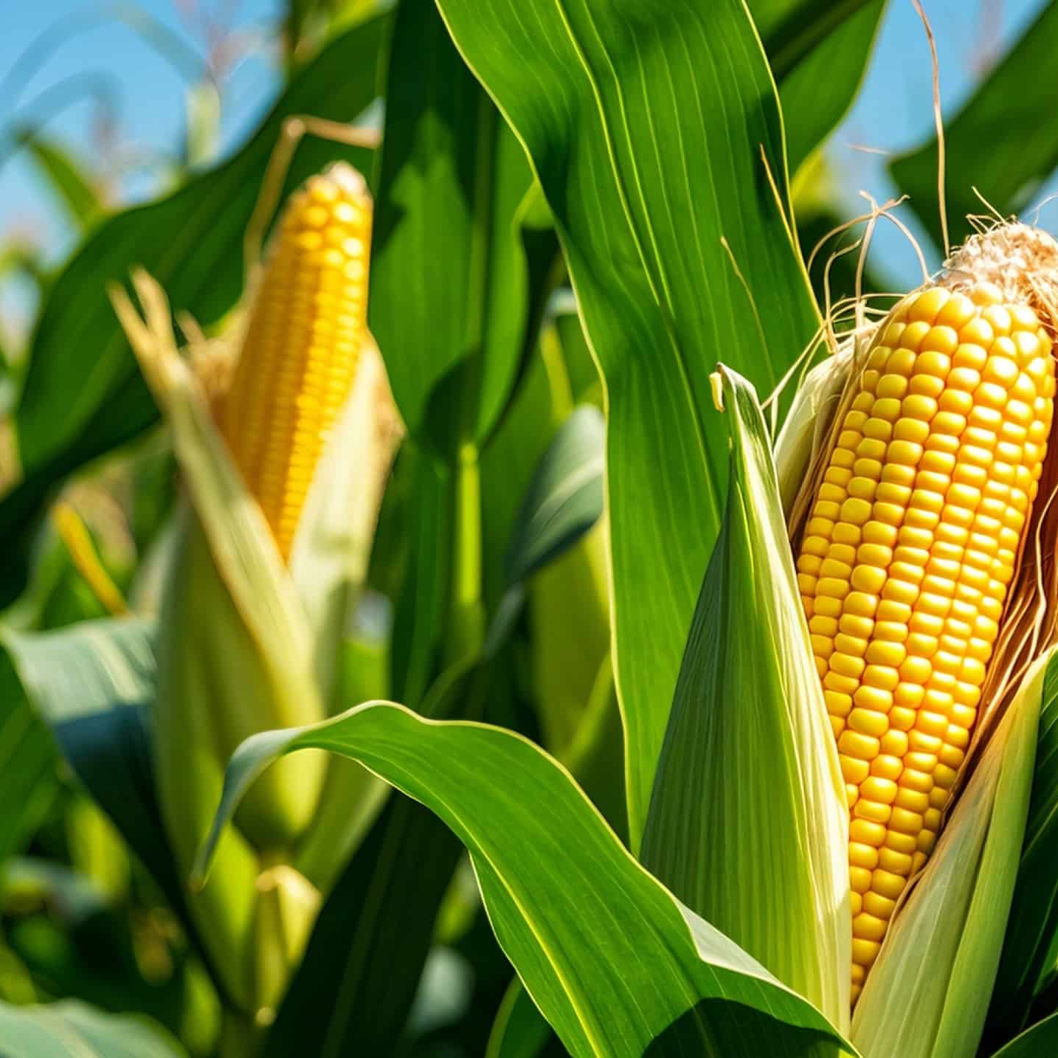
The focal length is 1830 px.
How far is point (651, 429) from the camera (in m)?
0.470
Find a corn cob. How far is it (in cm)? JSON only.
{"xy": [933, 543], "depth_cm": 42.5}
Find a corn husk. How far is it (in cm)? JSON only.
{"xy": [249, 635], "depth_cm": 59.2}
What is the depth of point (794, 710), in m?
0.389
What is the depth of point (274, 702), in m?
0.595
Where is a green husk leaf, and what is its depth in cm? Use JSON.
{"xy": [754, 747], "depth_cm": 38.9}
